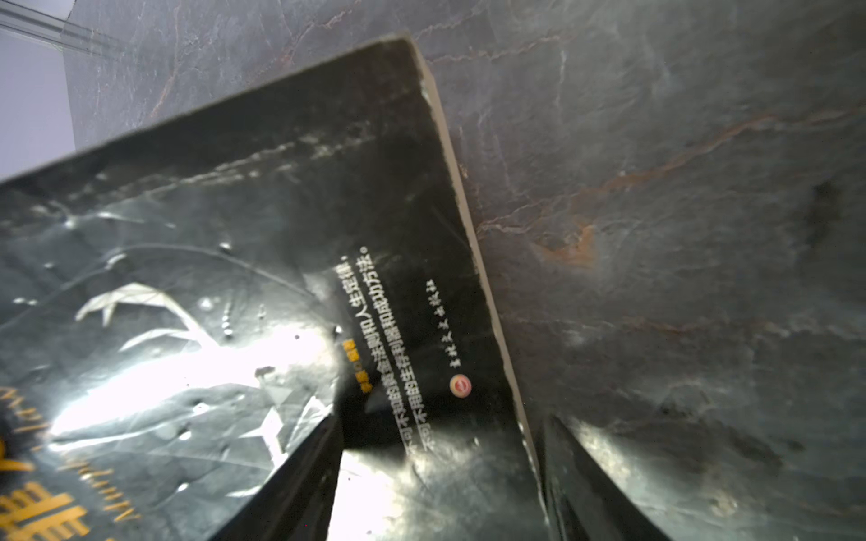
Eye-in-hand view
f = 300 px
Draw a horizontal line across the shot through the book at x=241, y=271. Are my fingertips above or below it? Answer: Below.
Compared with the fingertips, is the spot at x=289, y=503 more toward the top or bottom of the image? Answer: Bottom.
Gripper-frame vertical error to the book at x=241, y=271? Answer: Up: 0.047 m.
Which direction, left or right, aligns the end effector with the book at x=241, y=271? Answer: Left.
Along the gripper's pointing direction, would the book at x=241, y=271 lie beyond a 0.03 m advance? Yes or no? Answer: No.
